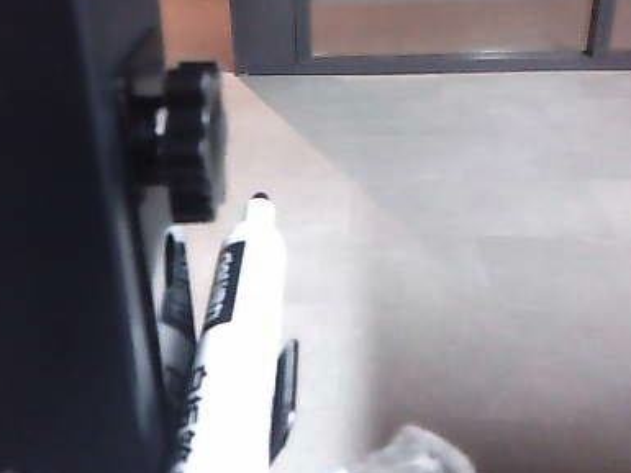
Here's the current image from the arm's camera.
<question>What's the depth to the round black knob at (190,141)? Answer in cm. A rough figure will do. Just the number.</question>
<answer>10</answer>
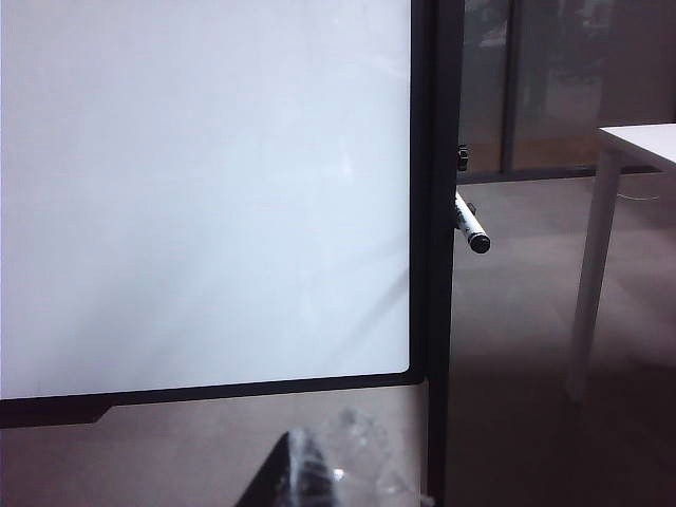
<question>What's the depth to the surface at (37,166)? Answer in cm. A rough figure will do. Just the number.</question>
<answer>40</answer>
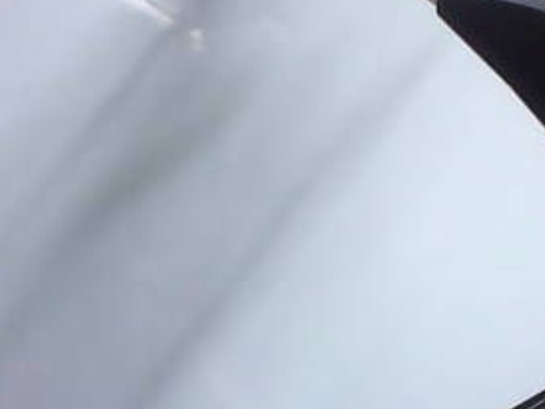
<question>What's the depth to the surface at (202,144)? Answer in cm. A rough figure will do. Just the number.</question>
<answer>39</answer>
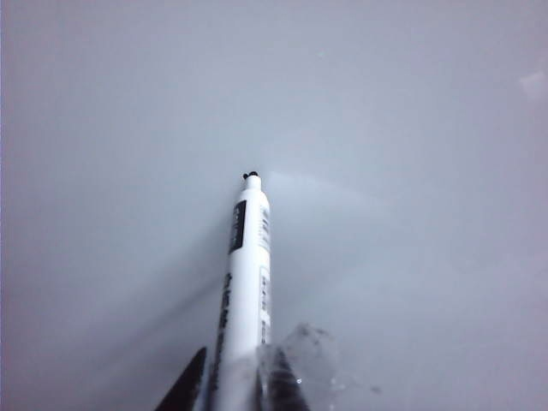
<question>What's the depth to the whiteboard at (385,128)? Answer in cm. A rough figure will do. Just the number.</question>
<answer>15</answer>
